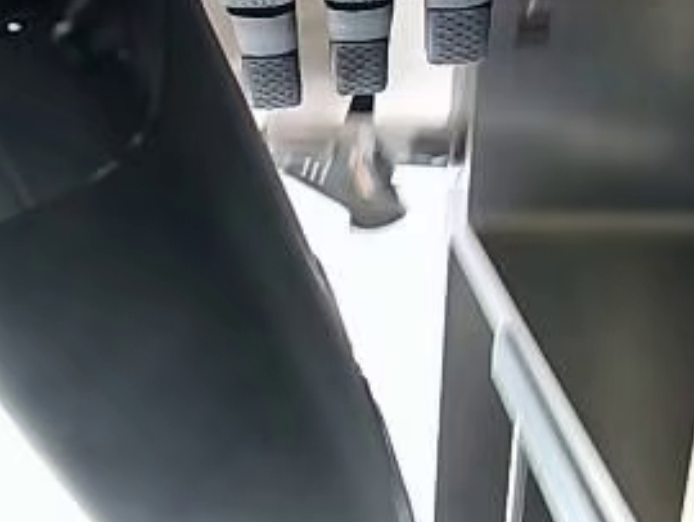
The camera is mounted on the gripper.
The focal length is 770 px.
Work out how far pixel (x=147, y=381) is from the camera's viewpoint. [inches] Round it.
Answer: 3 inches.
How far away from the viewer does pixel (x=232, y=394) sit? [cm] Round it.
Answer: 7 centimeters.
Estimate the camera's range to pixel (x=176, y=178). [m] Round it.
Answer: 0.06 meters.
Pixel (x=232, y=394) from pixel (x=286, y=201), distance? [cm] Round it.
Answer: 2 centimeters.
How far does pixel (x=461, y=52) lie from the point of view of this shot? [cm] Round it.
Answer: 16 centimeters.
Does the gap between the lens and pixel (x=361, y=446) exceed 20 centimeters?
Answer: No.
